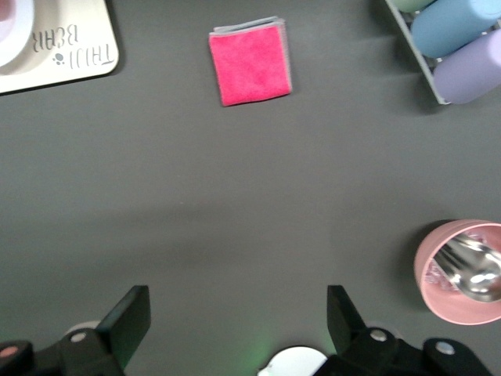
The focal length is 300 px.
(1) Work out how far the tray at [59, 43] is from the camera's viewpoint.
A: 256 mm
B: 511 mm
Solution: B
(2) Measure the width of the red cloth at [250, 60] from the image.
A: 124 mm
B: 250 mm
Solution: A
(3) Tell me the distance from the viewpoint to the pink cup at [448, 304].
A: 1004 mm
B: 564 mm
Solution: B
